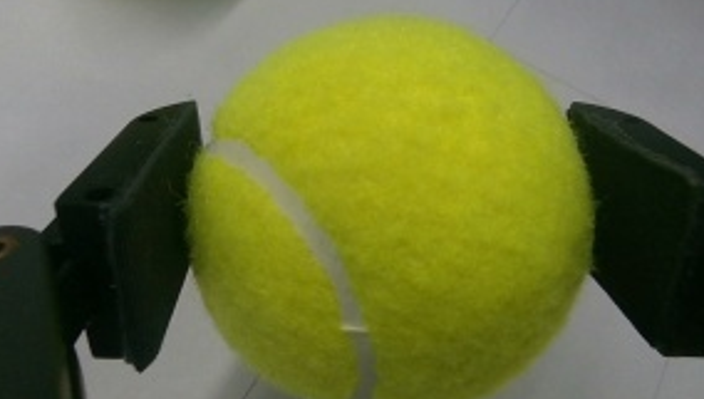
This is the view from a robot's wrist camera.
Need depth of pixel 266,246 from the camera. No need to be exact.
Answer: Its depth is about 3 inches.
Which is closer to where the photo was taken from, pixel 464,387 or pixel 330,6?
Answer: The closer one is pixel 464,387.
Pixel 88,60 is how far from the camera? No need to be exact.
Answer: Maybe 7 inches.
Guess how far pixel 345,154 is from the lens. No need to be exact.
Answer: It's 3 inches away.
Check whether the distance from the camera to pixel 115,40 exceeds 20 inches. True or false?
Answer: False.
